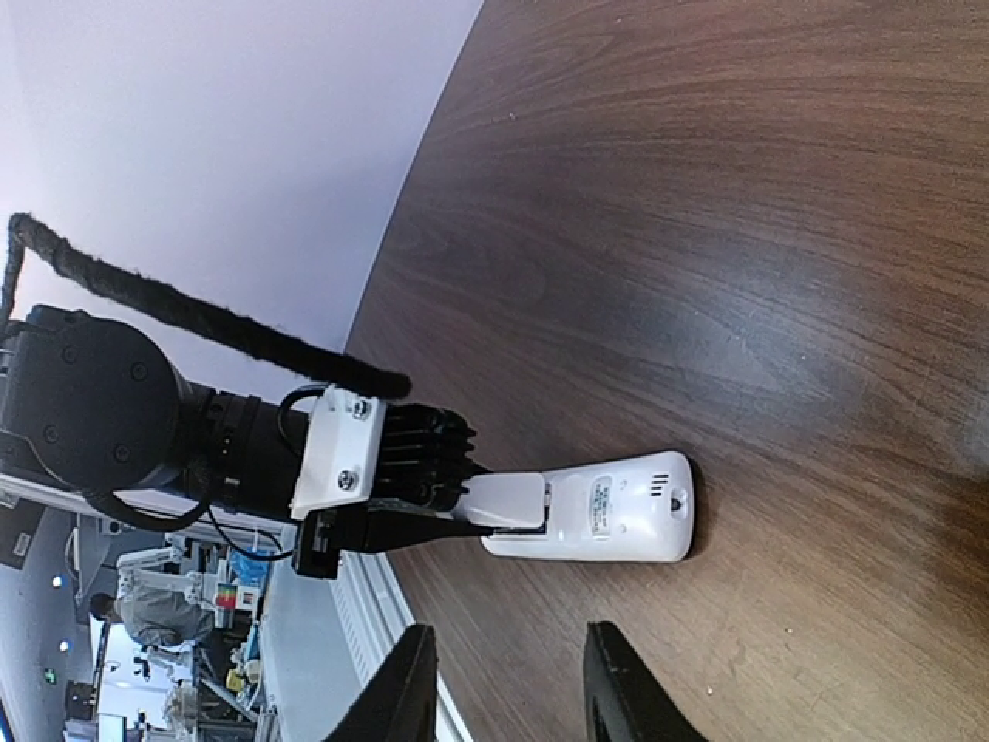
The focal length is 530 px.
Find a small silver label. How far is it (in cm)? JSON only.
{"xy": [603, 486], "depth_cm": 21.9}
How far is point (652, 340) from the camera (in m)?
0.244
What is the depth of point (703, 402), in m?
0.210
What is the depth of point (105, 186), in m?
0.555
